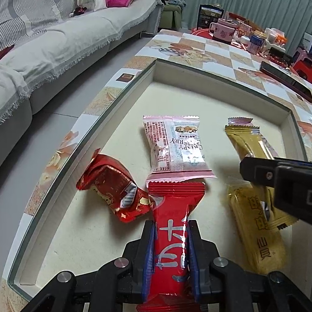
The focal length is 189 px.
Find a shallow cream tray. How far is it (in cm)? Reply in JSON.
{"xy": [133, 118], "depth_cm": 19.6}
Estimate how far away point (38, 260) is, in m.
0.10
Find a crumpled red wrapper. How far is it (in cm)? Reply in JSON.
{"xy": [112, 187], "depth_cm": 11.9}
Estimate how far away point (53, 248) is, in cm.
11.4
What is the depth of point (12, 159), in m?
0.68
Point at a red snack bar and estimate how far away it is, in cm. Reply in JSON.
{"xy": [172, 233], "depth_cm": 10.5}
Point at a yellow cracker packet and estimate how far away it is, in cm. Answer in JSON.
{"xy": [259, 236], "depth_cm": 12.9}
